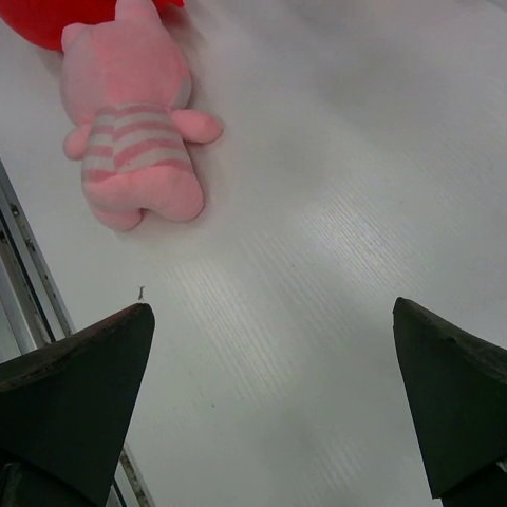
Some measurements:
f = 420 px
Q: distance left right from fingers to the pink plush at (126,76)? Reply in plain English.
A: For the fingers to line up with the pink plush, the hand should shift 12 cm left.
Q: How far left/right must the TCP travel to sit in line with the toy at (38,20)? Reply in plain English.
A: Relative to the jaws, the side-to-side position of the toy at (38,20) is 23 cm left.
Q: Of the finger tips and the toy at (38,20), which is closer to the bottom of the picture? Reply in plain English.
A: The finger tips are closer to the bottom edge than the toy at (38,20).
